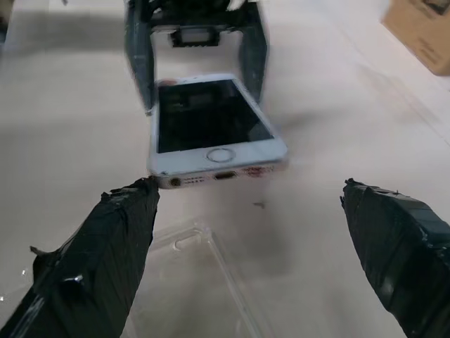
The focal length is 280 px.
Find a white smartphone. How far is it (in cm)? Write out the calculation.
Position in the image: (213, 134)
Endpoints: (151, 136), (268, 121)
Size in pixels = √((268 - 151)² + (136 - 121)²) = 118 px
Actual size ≈ 5.7 cm
Depth = focal length · actual size / size in pixels = 280 · 5.7 / 118 = 13.5 cm
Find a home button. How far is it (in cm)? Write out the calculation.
Position in the image: (219, 155)
Endpoints: (207, 155), (235, 155)
Size in pixels = 235 - 207 = 28 px
Actual size ≈ 1.2 cm
Depth = focal length · actual size / size in pixels = 280 · 1.2 / 28 = 12.0 cm
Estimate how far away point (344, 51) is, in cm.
31.2
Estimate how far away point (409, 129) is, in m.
0.247
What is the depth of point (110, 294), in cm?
6.3
